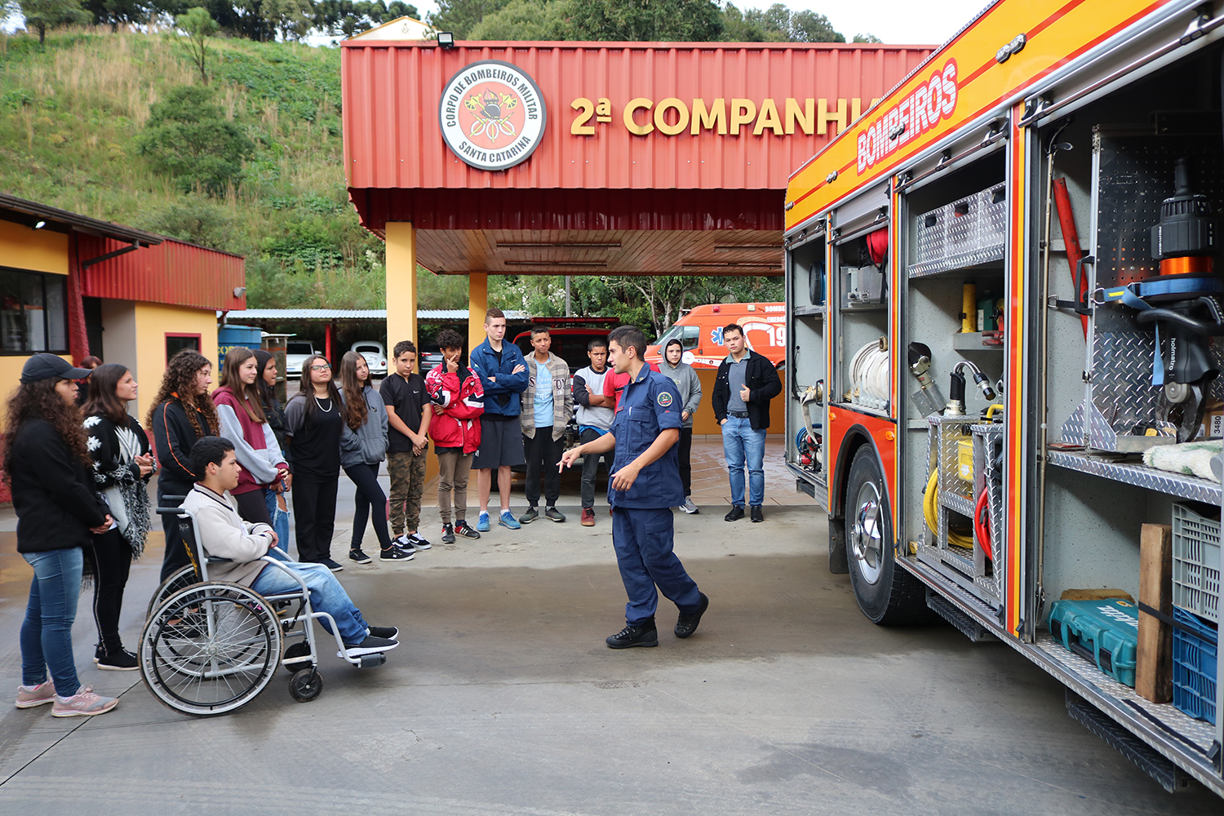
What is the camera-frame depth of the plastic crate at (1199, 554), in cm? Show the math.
Opposite edges: (1196, 501), (1196, 614)
True size parallel to the image plane ≈ 34.7 cm
Size in the image = 614 - 501 = 113 px
Focal length ≈ 890 px
Depth = focal length × true size / size in the image = 890 × 34.7 / 113 = 273.3 cm
